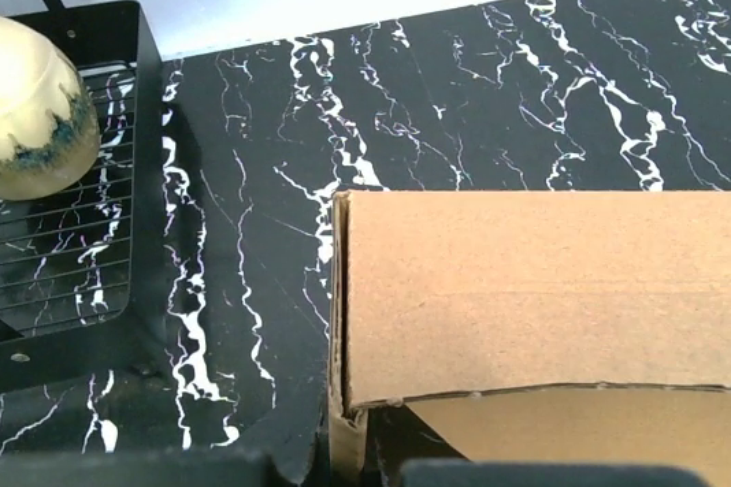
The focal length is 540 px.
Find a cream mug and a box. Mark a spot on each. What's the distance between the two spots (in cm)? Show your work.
Cream mug: at (10, 127), depth: about 30.4 cm
Box: at (548, 326), depth: about 8.8 cm
Offset in the image plane: about 25.4 cm
Depth offset = 30.4 - 8.8 = 21.6 cm
Total distance = sqrt(offset in the image plane^2 + depth offset^2) = sqrt(25.4^2 + 21.6^2) = 33.3 cm
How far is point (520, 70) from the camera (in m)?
0.430
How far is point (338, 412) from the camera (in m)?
0.078
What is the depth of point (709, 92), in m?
0.404
